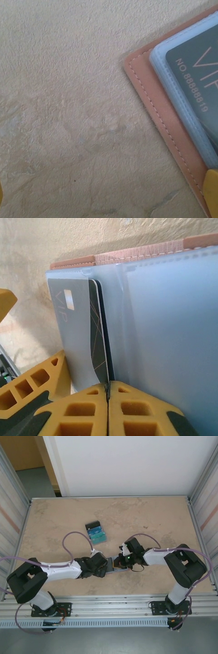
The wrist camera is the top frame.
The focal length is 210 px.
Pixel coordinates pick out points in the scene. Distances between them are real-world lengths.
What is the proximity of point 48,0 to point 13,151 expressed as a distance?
0.083m

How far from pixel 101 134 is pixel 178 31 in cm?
6.4

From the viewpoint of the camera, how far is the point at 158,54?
9.4cm

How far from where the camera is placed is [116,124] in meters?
0.103

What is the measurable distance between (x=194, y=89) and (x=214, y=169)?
0.036m

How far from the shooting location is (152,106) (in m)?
0.102

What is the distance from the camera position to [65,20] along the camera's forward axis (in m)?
0.107

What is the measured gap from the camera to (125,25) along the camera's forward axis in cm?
10.5

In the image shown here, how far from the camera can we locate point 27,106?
4.16 inches

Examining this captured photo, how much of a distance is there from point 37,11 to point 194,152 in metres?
0.109

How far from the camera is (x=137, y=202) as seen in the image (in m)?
0.101

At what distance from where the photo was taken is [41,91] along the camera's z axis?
4.16 inches

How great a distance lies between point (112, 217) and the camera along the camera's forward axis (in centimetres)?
10.1

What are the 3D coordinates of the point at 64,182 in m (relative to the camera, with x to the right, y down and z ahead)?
(-0.022, 0.037, 0.103)

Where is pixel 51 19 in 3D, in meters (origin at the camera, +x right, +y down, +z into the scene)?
(-0.031, -0.048, 0.107)

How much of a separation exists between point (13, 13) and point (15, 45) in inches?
0.72

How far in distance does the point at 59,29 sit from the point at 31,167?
74 millimetres

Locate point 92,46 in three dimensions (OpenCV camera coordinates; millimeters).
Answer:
(-9, -32, 105)
